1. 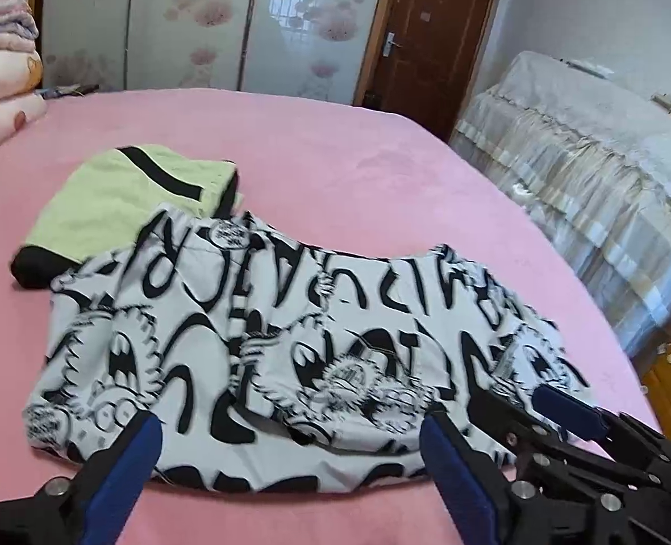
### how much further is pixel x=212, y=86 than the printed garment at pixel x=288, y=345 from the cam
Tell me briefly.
1522 mm, approximately.

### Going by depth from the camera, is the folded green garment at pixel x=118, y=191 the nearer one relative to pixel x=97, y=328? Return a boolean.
false

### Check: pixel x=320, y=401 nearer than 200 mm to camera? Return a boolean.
false

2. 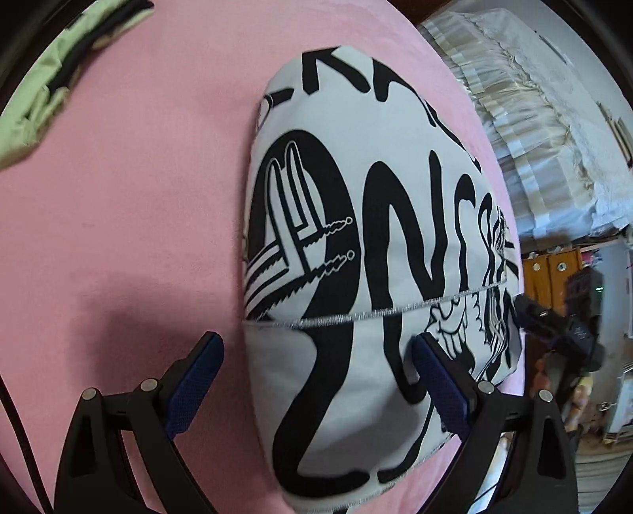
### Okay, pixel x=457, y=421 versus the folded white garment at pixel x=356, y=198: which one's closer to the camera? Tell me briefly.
Pixel x=457, y=421 is the nearer one.

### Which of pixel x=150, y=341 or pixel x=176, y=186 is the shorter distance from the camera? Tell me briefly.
Pixel x=150, y=341 sits closer.

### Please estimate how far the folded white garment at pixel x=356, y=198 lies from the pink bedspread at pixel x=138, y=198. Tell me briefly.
Roughly 137 mm in a straight line.

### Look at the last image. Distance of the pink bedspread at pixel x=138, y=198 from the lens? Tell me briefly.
It's about 125 mm away.

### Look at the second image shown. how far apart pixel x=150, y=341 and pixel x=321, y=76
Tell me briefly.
That's roughly 200 mm.

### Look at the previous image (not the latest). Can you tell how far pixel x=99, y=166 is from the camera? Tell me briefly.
Roughly 474 mm.

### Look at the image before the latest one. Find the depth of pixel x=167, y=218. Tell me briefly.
It's 386 mm away.

